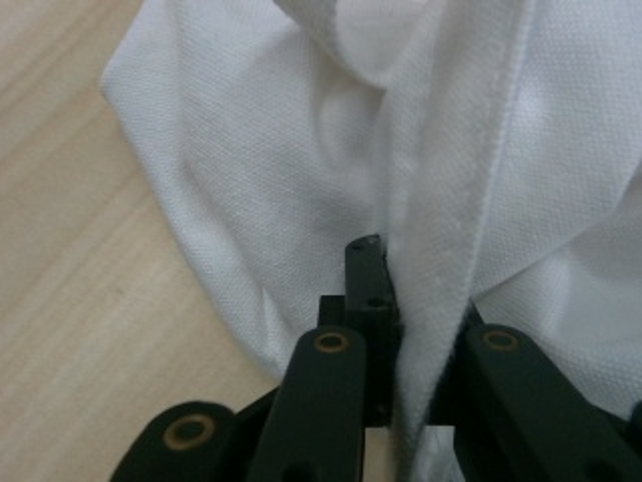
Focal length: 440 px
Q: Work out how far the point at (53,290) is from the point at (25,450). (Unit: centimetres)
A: 4.1 cm.
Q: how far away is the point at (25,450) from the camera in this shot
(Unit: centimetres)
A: 11.7 cm.
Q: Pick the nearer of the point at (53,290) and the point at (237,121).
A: The point at (237,121).
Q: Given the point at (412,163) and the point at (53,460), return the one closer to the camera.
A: The point at (412,163).
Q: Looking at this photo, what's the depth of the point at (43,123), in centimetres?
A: 12.8 cm.
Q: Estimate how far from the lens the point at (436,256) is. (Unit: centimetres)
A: 7.8 cm.
